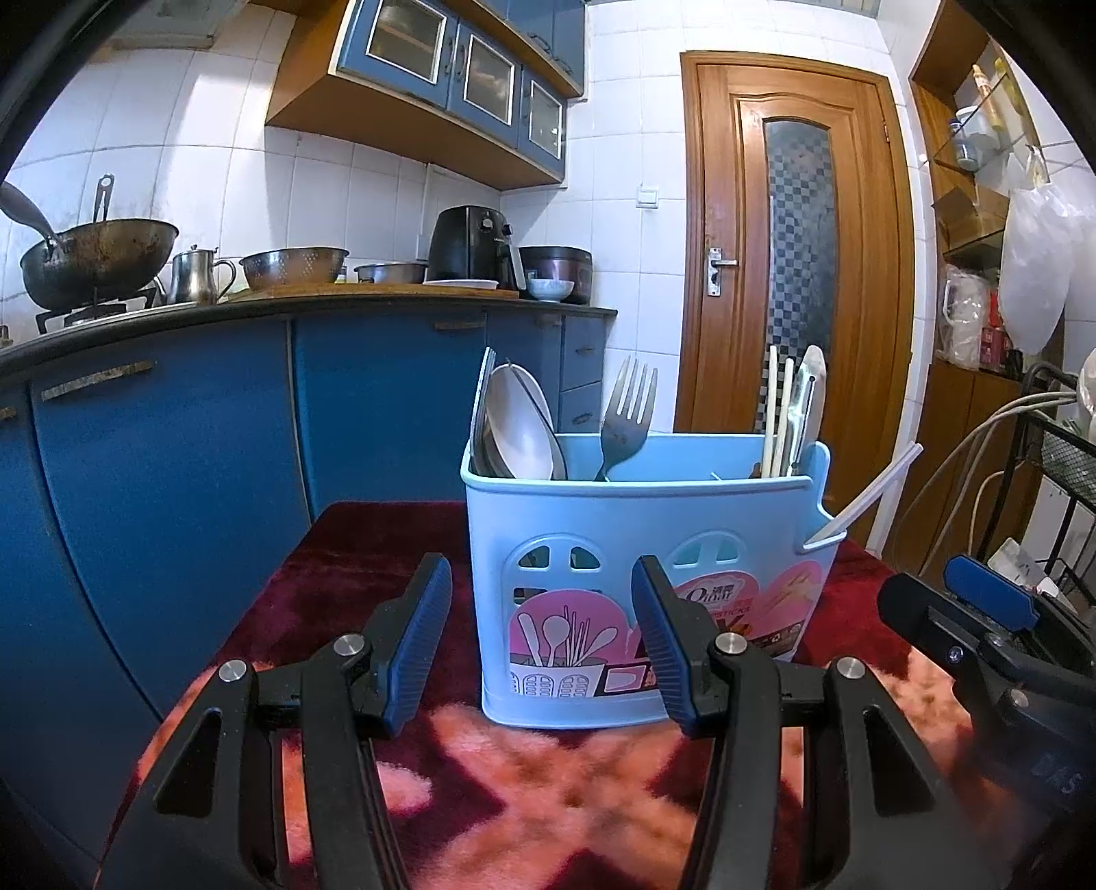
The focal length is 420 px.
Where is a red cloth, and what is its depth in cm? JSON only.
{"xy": [488, 804], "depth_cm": 13.7}
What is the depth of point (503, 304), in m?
0.893
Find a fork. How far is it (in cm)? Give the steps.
Location: (625, 424)
Edge pixels: (614, 466), (643, 364)
Span in pixels = √((643 − 614)² + (466 − 364)²) = 106 px
Real span ≈ 5.5 cm
Depth = focal length × real span / span in pixels = 420 × 5.5 / 106 = 21.8 cm
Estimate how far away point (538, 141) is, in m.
1.211
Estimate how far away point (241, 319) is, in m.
0.404
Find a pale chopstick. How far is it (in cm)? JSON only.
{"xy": [778, 465], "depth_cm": 21.1}
